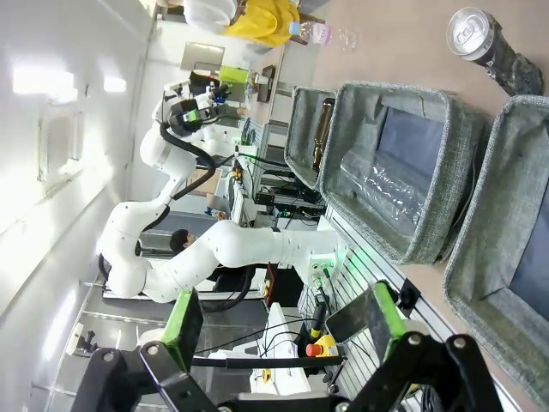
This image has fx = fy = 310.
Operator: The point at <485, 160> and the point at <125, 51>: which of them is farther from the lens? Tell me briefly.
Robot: The point at <125, 51> lies farther out.
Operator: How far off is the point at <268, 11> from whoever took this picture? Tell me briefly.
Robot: The depth is 2010 millimetres.
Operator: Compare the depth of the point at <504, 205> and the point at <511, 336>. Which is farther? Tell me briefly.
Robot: That's the point at <504, 205>.
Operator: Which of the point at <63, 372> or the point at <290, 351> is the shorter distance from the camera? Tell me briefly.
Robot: The point at <290, 351>, it seems.
